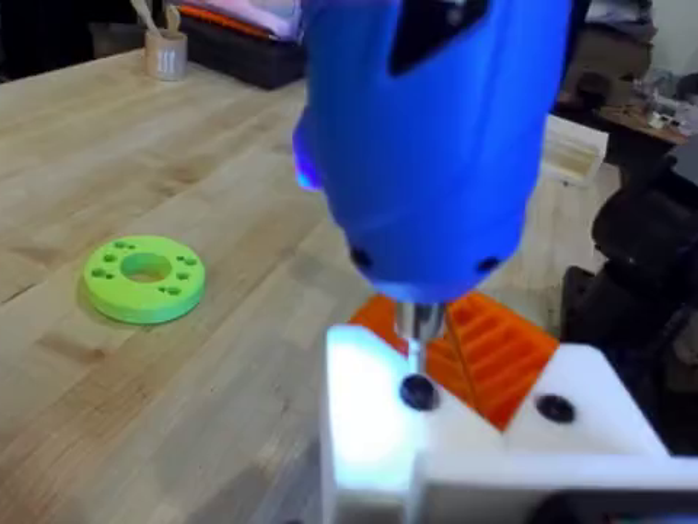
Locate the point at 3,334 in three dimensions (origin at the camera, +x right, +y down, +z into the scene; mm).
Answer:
(-236, 49, 341)

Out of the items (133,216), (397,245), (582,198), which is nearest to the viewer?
(397,245)

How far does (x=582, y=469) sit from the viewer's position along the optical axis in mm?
88

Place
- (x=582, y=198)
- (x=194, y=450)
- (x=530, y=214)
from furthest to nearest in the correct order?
(x=582, y=198)
(x=530, y=214)
(x=194, y=450)

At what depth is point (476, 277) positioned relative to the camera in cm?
10.6

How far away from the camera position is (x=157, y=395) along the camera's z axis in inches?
13.14

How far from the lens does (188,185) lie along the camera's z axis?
1.803ft

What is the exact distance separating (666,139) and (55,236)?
68.53 inches

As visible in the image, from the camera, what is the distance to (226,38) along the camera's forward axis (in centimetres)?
81.7

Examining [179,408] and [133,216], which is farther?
[133,216]

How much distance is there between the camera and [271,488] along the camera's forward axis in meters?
0.304

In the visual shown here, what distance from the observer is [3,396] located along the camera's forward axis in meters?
0.305

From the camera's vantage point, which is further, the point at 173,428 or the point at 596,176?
the point at 596,176

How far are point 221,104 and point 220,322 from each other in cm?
45.2

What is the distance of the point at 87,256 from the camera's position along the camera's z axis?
42.4cm

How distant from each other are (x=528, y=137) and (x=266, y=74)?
790 mm

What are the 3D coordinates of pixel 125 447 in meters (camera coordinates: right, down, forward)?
(-0.131, 0.109, 0.300)

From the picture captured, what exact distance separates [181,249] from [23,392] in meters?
0.162

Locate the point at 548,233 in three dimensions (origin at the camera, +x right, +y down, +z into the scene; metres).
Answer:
(0.235, -0.033, 0.653)

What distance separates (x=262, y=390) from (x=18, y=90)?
0.550m

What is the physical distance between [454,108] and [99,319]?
1.172 feet

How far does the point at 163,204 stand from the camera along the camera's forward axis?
511 millimetres
